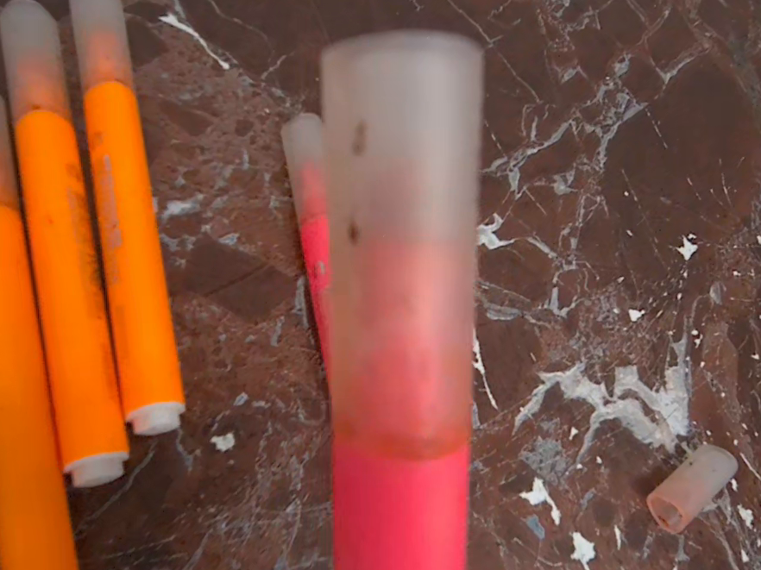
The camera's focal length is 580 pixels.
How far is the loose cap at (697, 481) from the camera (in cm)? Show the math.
Actual span ≈ 3.7 cm
Opposite edges: (657, 523), (727, 452)
Span in pixels = √((727 − 657)² + (523 − 452)²) = 100 px
Depth = focal length × actual span / span in pixels = 580 × 3.7 / 100 = 21.5 cm
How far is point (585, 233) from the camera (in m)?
0.246
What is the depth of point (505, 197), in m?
0.235
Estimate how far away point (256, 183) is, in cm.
19.7
